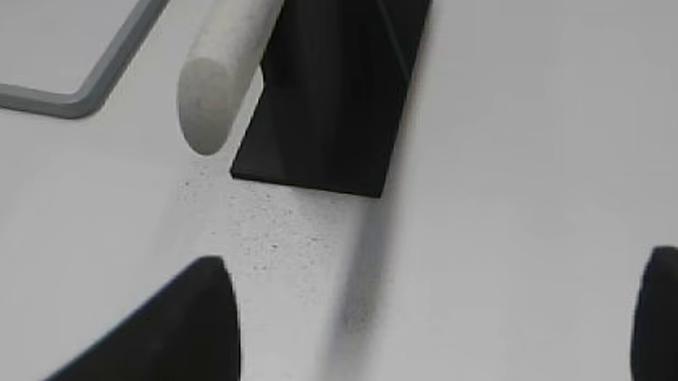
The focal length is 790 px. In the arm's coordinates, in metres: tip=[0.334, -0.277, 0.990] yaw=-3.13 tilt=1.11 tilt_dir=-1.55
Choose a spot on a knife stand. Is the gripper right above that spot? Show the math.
Knife stand: pixel (333, 34)
Going straight down, the gripper lands: below the image
Offset right in the image: about -0.049 m
Offset up in the image: about 0.222 m
Image right, in the arm's axes = (cos(yaw), sin(yaw)) = (cos(-3.13), sin(-3.13)) = (-1.000, -0.012)
Image up, in the arm's axes = (-sin(yaw), cos(yaw)) = (0.012, -1.000)
Move = offset right * image right + offset up * image up = -0.049 * (-1.000, -0.012) + 0.222 * (0.012, -1.000) = (0.052, -0.221) m
Target = tip + move = (0.334, -0.277) + (0.052, -0.221) = (0.386, -0.498) m
Distance to move = sqrt(0.052^2 + (-0.221)^2) = 0.227 m
Lined up (within 0.02 m)? 0.227 >= 0.02, so no
